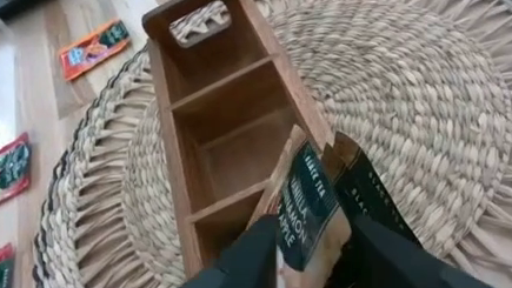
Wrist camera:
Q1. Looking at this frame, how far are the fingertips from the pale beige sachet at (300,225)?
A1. about 7 millimeters

